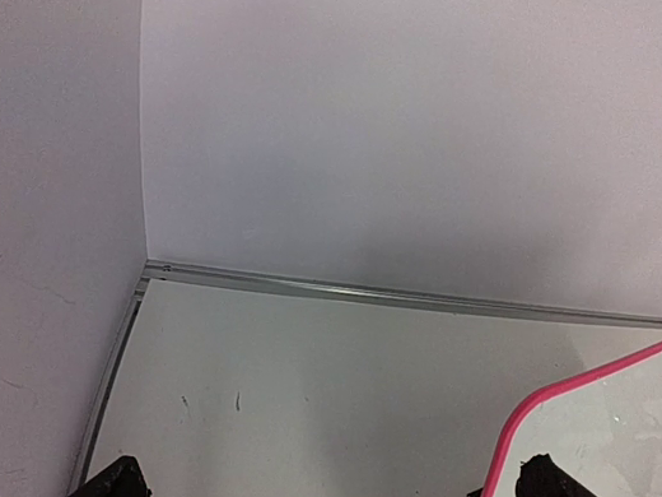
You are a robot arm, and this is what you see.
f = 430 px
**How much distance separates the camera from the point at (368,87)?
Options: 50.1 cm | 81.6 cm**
50.1 cm

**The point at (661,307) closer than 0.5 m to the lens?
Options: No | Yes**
No

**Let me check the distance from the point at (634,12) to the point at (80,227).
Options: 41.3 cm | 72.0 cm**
72.0 cm

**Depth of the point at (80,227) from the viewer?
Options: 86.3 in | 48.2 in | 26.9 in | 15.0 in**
15.0 in

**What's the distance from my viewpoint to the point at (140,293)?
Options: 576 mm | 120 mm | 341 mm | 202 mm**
576 mm

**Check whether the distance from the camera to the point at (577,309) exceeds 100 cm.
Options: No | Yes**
No

